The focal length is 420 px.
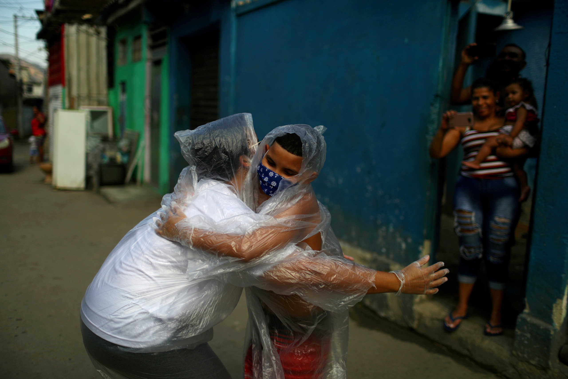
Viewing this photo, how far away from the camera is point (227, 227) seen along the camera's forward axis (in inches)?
53.1

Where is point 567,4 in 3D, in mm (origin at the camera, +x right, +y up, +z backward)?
(1547, 1009, -2299)

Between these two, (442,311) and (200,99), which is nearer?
(442,311)

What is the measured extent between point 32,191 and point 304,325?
8444mm

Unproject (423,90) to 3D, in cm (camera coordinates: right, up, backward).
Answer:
(107, 76, -323)

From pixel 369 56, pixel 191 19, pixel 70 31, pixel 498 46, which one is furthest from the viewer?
pixel 70 31

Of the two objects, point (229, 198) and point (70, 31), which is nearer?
point (229, 198)

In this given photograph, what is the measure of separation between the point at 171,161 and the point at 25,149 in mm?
14253

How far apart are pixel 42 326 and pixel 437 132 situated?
3.23m

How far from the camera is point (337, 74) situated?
4039 millimetres

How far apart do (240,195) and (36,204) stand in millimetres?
6777

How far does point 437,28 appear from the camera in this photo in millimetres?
3086

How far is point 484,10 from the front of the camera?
5.09 meters

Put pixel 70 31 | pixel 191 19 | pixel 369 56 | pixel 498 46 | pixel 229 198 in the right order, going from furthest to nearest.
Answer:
pixel 70 31
pixel 191 19
pixel 498 46
pixel 369 56
pixel 229 198

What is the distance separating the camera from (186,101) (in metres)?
7.65

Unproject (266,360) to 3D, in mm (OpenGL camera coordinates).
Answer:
(-64, -625, -1536)

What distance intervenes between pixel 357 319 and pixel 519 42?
4.29m

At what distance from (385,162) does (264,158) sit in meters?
2.16

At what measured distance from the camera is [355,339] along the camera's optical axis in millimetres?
3117

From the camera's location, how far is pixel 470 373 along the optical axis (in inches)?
105

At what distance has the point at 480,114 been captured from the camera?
2.91 metres

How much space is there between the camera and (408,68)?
3.34 meters

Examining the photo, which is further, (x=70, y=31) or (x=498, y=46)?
(x=70, y=31)
